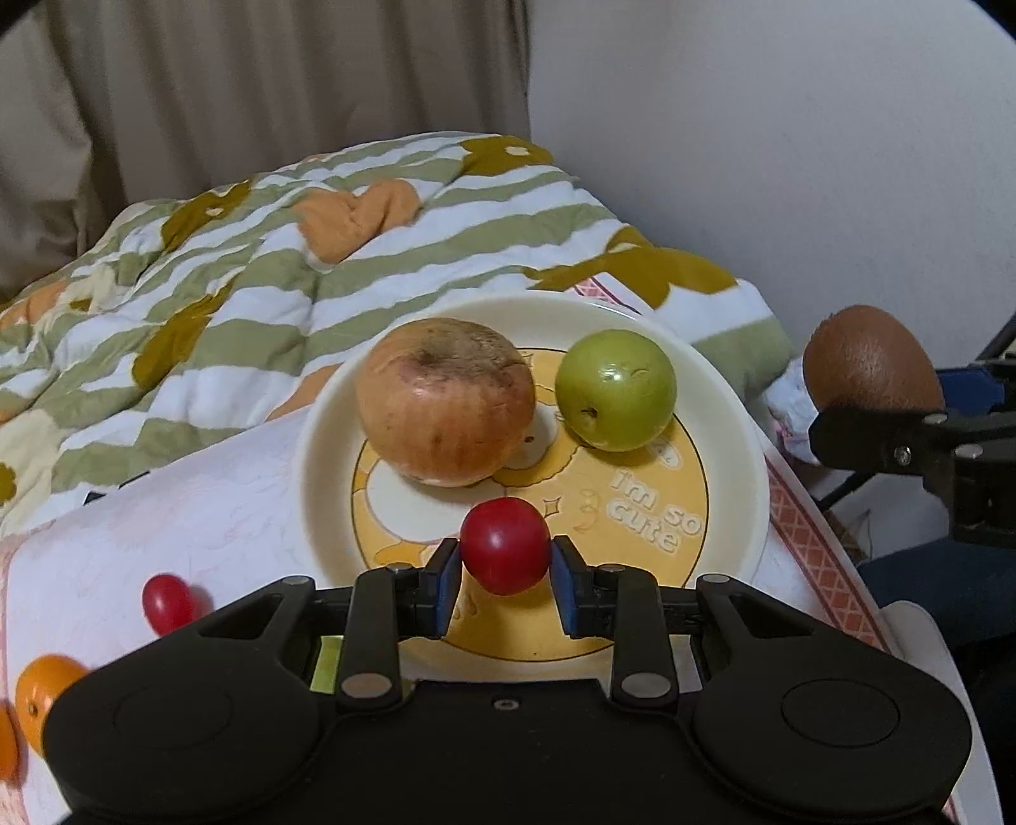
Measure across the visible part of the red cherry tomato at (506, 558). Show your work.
Physical size ≈ 3.1 cm
Endpoints: (499, 497), (511, 594)
Size in pixels = sqrt((511 - 499)^2 + (594 - 497)^2) = 98 px
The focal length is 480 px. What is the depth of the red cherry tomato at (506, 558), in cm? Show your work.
Distance = focal length * physical size / size in pixels = 480 * 3.1 / 98 = 15.2 cm
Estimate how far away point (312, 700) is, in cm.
5.6
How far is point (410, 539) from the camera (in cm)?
19.7
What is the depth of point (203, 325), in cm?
52.7
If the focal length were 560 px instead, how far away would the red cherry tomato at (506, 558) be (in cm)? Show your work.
Distance = focal length * physical size / size in pixels = 560 * 3.1 / 98 = 17.7 cm
